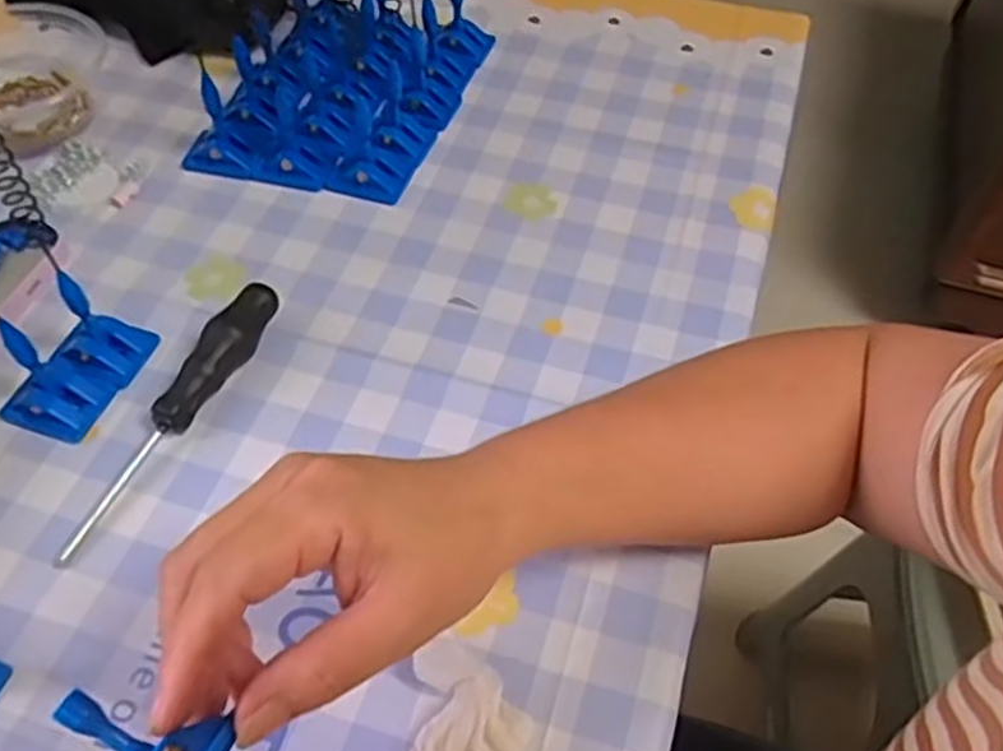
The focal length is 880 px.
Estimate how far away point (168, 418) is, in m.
0.41
